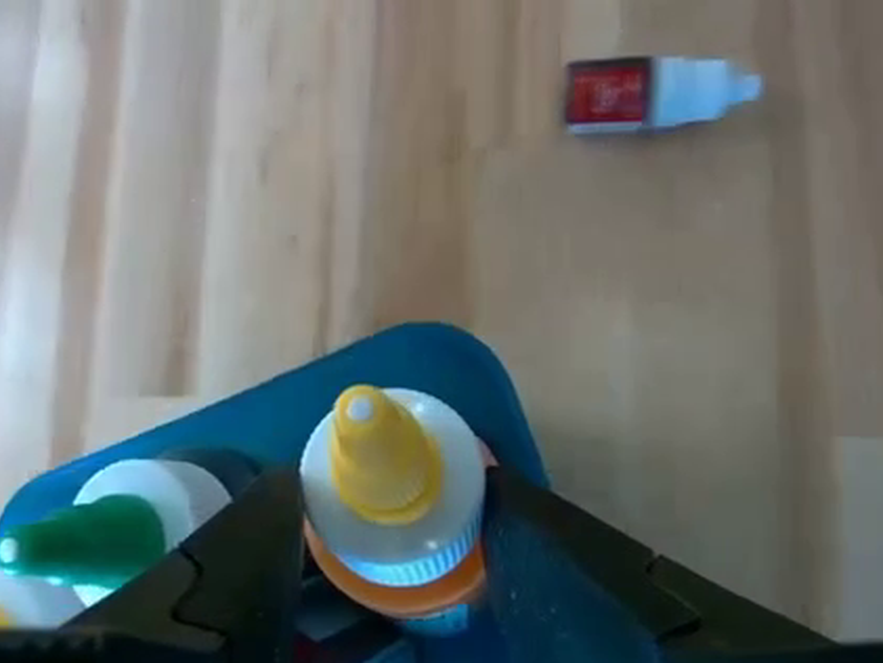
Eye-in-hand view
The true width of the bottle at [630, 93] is 1.8 cm.
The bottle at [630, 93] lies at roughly 18.2 cm from the camera.
